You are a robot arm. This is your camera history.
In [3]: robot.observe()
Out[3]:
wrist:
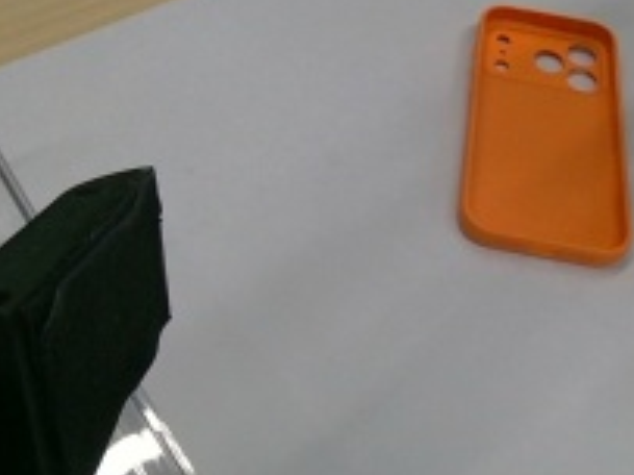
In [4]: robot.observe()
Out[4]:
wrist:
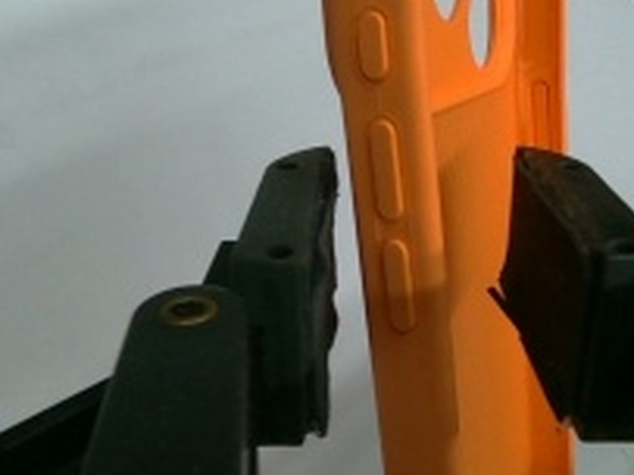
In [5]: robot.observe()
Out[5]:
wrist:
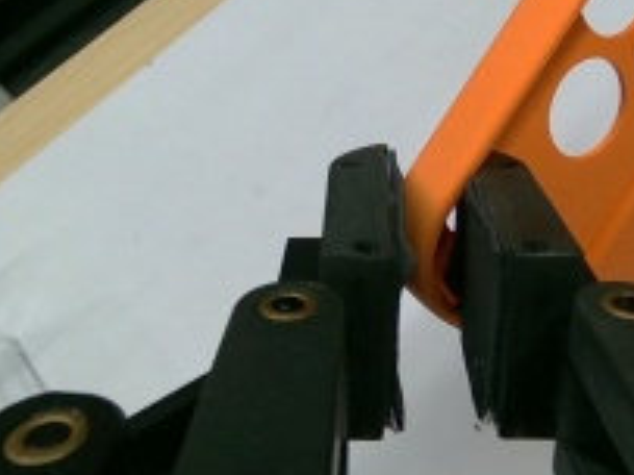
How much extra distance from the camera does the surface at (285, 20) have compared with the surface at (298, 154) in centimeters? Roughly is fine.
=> Roughly 7 cm.
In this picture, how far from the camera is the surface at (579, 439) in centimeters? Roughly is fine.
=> 7 cm, roughly.
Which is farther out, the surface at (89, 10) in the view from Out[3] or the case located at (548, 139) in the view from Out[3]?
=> That would be the surface at (89, 10) in the view from Out[3].
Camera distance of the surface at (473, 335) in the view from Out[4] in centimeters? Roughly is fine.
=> It's about 13 cm away.
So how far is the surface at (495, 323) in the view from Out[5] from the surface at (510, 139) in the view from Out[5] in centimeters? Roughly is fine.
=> approx 3 cm
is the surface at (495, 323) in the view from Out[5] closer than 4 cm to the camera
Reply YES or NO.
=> NO
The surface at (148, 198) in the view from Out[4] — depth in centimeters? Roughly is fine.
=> I'd estimate 23 cm.
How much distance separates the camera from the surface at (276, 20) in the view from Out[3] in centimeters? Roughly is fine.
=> 37 cm, roughly.
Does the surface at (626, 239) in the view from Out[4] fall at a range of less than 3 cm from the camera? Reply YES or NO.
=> NO
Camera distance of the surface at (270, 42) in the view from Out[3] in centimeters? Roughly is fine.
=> Depth: 36 cm.
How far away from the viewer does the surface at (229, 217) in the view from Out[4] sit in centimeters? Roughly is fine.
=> 24 cm from the camera.
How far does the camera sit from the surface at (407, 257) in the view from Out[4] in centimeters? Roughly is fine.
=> About 9 cm.
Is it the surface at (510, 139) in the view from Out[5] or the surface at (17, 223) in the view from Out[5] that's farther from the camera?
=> The surface at (17, 223) in the view from Out[5] is further.
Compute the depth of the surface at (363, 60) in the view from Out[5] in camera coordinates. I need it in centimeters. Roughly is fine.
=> It's 36 cm away.
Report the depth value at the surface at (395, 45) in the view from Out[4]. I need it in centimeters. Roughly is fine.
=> 8 cm, roughly.
